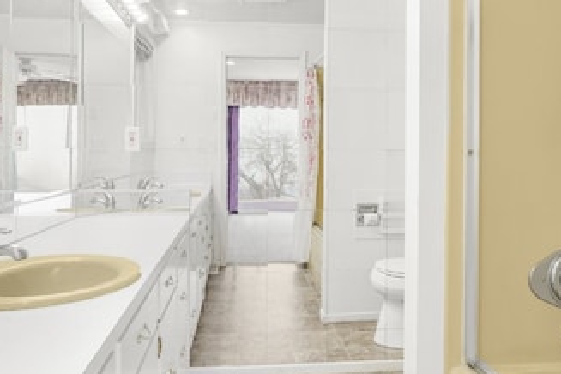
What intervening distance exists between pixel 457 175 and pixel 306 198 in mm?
1194

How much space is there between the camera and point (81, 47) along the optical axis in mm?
2315

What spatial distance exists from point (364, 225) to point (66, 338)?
1787 mm

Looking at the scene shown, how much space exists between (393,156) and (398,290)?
25.8 inches

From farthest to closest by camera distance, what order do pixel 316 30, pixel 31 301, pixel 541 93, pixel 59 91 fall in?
pixel 316 30 > pixel 59 91 > pixel 541 93 > pixel 31 301

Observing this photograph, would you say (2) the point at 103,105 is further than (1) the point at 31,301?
Yes

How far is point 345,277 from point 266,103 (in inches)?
45.2

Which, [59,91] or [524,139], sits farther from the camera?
[59,91]

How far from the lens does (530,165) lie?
160 centimetres

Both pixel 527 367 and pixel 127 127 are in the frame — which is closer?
pixel 527 367

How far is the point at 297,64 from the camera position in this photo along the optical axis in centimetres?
261

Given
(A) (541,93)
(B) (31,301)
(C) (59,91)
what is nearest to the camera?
(B) (31,301)

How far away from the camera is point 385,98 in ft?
7.83

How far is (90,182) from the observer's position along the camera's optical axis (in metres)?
2.48

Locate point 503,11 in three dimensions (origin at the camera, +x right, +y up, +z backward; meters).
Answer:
(0.76, 0.60, -1.54)

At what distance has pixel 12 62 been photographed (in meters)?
1.68

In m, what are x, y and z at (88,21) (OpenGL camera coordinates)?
(-0.97, 0.85, -2.38)

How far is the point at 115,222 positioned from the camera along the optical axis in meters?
2.29

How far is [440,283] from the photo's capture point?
65.3 inches

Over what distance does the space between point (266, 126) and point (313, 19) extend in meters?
0.89

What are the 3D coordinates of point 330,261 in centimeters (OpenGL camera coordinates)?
(27, -39, -259)

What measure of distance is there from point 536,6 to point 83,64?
79.4 inches

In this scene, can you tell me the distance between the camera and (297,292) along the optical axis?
9.00ft
